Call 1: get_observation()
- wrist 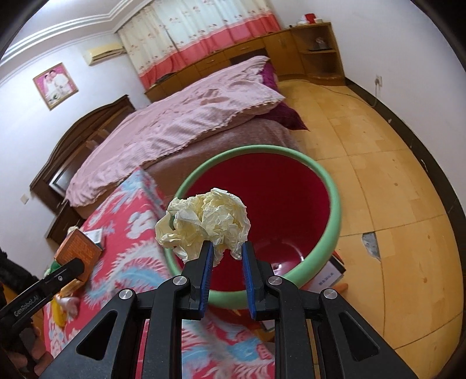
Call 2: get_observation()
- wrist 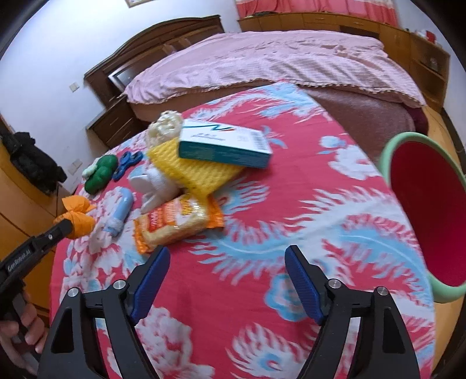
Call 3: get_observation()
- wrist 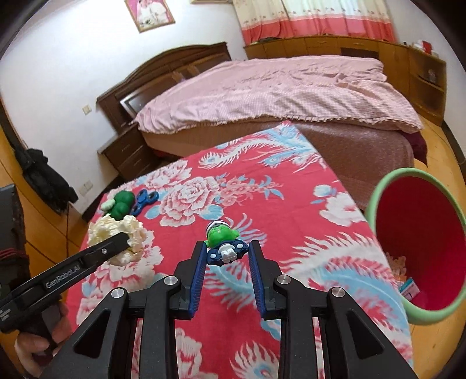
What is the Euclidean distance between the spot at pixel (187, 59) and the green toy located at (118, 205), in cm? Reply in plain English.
About 235.5 cm apart.
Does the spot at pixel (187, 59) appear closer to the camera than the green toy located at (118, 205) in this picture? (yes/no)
no
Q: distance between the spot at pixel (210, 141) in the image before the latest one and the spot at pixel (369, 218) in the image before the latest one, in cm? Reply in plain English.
Around 15.5 cm, point to point.
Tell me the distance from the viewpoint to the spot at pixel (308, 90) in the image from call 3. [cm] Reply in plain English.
It's about 54.9 cm away.
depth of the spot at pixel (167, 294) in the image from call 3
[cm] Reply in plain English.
Maybe 6.4 cm.
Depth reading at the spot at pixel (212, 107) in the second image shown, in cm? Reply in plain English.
Around 30.9 cm.
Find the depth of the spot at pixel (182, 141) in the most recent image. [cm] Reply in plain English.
The spot at pixel (182, 141) in the most recent image sits about 112.0 cm away.
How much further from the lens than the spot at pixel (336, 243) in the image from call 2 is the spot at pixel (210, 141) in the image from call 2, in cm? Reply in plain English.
3.4 cm.
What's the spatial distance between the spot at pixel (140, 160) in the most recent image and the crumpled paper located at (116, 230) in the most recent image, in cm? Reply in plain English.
Roughly 160.9 cm in a straight line.
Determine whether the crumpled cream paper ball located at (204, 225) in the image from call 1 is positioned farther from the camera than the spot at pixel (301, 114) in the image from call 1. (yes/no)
no
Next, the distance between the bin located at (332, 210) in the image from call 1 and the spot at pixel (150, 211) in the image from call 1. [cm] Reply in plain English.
My estimate is 26.7 cm.
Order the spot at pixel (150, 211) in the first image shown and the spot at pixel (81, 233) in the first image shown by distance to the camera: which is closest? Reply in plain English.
It looks like the spot at pixel (81, 233) in the first image shown is nearer.
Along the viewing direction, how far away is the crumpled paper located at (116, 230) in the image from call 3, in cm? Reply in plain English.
About 16.6 cm.
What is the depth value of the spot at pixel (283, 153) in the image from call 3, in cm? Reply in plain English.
The depth is 29.5 cm.
